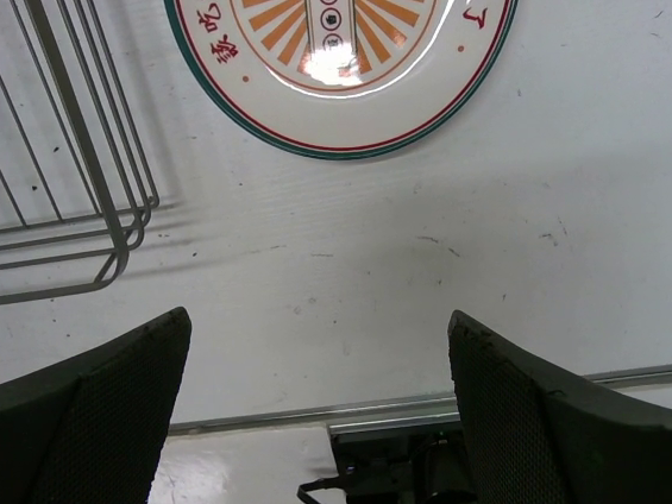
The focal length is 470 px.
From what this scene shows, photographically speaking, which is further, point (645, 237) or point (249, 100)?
point (645, 237)

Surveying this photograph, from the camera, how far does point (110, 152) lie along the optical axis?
33.7 centimetres

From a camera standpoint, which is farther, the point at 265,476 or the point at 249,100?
the point at 265,476

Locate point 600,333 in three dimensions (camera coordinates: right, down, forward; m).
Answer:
(0.209, 0.065, 0.364)

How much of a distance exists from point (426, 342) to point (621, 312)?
0.152m

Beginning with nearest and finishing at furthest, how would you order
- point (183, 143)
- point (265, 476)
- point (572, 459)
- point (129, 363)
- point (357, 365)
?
1. point (572, 459)
2. point (129, 363)
3. point (183, 143)
4. point (357, 365)
5. point (265, 476)

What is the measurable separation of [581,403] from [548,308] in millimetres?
311

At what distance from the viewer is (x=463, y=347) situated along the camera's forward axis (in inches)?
5.07

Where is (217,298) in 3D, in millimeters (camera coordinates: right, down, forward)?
(-97, 38, 378)

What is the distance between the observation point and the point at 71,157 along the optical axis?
0.341 metres

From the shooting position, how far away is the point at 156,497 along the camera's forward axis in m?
0.467

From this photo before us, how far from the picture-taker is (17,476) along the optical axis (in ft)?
0.224

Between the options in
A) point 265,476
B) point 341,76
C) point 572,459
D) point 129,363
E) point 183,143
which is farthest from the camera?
point 265,476

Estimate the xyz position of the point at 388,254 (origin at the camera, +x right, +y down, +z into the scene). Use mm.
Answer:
(39, 2, 352)

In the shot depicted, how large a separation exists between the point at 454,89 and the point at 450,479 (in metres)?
0.286

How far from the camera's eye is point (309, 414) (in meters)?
0.417

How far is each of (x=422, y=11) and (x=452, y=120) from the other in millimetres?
69

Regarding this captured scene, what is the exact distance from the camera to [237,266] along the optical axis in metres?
0.365

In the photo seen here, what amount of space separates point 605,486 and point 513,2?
276mm

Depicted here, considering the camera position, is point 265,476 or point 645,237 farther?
point 265,476

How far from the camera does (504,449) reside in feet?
0.316

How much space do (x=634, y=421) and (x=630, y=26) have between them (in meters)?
0.306

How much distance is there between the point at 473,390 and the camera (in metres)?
0.118
